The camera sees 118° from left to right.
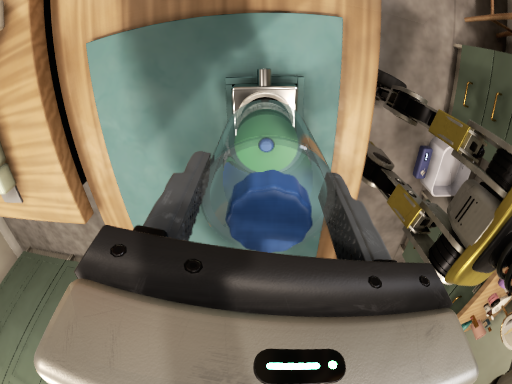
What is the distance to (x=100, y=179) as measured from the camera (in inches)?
13.95

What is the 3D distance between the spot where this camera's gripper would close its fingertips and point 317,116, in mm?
171

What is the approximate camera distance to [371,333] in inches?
1.86

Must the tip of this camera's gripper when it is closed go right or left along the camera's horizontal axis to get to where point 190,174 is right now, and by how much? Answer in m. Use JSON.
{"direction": "left", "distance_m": 0.039}

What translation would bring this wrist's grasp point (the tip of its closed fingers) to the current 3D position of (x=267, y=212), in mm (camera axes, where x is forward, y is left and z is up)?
(-43, 2, -19)

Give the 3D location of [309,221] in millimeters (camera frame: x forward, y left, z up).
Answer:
(112, -25, -14)

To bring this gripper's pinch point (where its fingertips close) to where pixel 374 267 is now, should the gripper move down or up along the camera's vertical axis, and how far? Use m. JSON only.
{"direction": "down", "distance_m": 0.033}

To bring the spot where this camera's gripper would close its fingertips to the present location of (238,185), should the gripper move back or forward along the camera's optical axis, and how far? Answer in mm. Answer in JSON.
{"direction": "back", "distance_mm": 36}

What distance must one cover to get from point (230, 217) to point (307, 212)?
3.5 centimetres

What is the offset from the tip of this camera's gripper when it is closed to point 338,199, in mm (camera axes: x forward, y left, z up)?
(-27, -36, -14)

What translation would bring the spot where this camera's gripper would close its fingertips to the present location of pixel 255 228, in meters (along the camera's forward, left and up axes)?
(-0.038, 0.007, -0.027)

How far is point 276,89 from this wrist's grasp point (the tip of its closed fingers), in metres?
0.137

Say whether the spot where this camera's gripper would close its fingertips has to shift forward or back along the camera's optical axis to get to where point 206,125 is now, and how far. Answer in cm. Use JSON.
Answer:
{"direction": "forward", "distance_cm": 14.3}

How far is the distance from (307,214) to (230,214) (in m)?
0.035

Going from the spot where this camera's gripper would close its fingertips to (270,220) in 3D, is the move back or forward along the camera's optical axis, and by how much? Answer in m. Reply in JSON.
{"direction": "back", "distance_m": 0.041}

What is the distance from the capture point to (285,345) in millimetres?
44

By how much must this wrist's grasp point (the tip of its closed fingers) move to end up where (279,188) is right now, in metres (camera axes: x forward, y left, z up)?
(-0.049, -0.003, -0.009)

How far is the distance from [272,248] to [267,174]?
0.123 ft

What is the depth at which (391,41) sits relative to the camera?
90.7 centimetres

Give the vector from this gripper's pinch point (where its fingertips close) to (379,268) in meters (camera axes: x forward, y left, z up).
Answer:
(-0.085, -0.031, -0.033)
